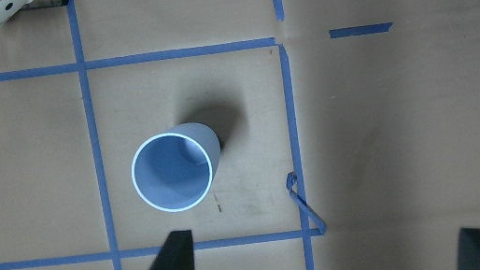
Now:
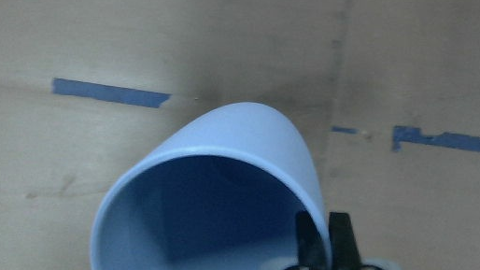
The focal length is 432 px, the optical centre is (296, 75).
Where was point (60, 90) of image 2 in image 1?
[334, 35]
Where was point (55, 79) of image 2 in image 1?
[330, 31]
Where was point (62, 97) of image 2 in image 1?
[336, 39]
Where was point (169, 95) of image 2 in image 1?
[392, 23]
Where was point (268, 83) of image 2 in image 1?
[444, 1]
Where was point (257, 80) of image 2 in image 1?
[438, 1]
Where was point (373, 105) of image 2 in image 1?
out of view
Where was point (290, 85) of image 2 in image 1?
out of view
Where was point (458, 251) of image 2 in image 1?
out of view
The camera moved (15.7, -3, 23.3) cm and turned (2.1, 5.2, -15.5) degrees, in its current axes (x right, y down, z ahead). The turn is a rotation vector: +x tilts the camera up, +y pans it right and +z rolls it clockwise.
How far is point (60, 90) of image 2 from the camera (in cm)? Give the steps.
In image 1: (334, 35)
Lens distortion: small
Corrected for the turn = (334, 35) rotated by (-2.1, -5.2, 15.5) degrees = (302, 57)
Shift in x = 302 - 60 = 242 px
Pixels from centre = 302 - 296 = 6 px
Depth = (focal length × move right - pixels from centre × move ahead) / shift = (432 × 15.7 - 6 × 23.3) / 242 = (6782.4 - 139.8) / 242 = 6642.6 / 242 = 27.4 cm
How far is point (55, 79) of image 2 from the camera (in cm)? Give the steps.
In image 1: (330, 31)
Lens distortion: small
Corrected for the turn = (330, 31) rotated by (-2.1, -5.2, 15.5) degrees = (299, 52)
Shift in x = 299 - 55 = 244 px
Pixels from centre = 299 - 296 = 3 px
Depth = (focal length × move right - pixels from centre × move ahead) / shift = (432 × 15.7 - 3 × 23.3) / 244 = (6782.4 - 69.9) / 244 = 6712.5 / 244 = 27.5 cm
